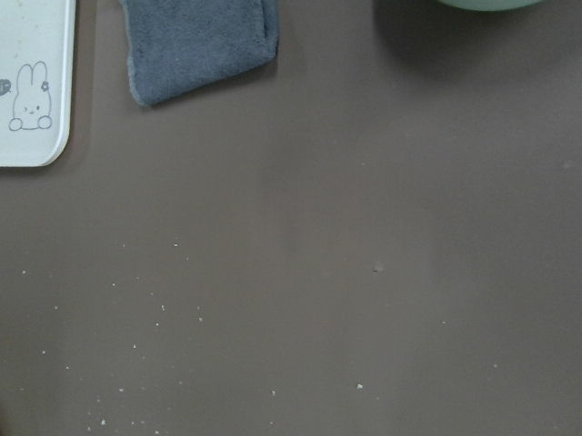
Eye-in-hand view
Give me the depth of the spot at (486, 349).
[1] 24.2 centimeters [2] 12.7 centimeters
1
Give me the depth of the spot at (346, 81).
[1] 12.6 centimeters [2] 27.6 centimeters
2
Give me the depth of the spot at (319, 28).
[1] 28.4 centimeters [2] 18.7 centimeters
1
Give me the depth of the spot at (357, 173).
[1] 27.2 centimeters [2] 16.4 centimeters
1
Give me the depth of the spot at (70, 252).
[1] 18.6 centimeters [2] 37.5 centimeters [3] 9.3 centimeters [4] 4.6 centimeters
2
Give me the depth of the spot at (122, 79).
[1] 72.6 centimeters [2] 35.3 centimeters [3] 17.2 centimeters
2
